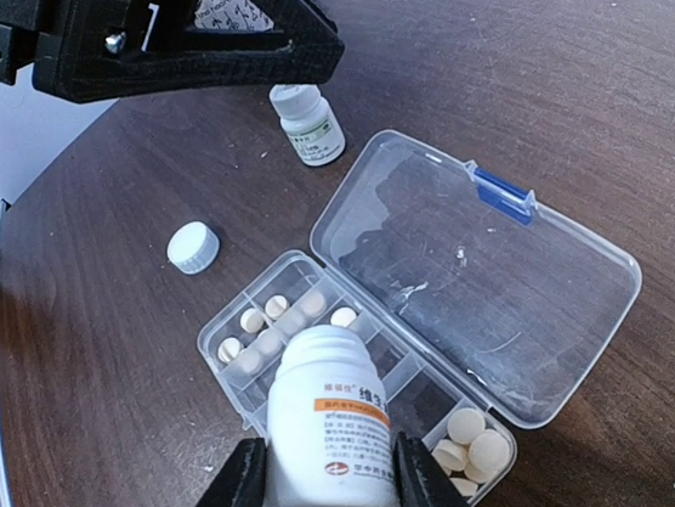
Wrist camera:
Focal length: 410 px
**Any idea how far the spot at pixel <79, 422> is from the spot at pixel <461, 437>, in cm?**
20.8 cm

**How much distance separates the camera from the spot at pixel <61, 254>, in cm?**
30.7 cm

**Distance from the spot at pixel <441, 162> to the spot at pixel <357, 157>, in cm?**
7.1 cm

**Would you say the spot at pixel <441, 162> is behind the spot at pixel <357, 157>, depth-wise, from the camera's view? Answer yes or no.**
No

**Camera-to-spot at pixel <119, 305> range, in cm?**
23.7 cm

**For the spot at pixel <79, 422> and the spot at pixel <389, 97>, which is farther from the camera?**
The spot at pixel <389, 97>

